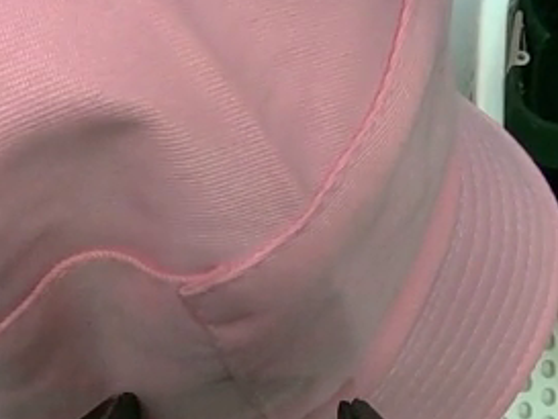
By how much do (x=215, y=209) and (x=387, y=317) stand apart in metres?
0.079

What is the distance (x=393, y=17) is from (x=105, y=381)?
0.071m

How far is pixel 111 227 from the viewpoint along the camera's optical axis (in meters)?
0.104

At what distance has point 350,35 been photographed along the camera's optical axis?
0.111 metres

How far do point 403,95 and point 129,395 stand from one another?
0.217ft

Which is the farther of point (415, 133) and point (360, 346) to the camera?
point (360, 346)

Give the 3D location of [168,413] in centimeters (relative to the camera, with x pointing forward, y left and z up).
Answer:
(14.1, 2.0, -3.7)

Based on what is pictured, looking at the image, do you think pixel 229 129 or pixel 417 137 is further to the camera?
pixel 417 137

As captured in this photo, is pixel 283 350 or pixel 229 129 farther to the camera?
pixel 283 350

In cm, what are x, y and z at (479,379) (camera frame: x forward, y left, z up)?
(20.2, -5.1, -4.3)

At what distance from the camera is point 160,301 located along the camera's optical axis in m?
0.110

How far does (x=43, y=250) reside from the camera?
104mm

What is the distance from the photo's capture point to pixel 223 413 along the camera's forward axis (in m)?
0.144

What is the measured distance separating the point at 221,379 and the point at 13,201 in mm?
49

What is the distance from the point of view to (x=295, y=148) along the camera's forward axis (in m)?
0.105

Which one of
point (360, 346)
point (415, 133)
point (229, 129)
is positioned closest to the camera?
point (229, 129)

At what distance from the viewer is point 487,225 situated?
0.206 m

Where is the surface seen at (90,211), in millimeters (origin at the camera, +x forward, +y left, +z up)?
(102, 24, 0)

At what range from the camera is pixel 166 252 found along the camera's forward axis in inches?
4.17

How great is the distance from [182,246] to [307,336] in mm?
32

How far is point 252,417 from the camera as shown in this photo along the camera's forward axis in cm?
15.0

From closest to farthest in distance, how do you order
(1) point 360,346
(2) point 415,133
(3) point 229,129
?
(3) point 229,129, (2) point 415,133, (1) point 360,346
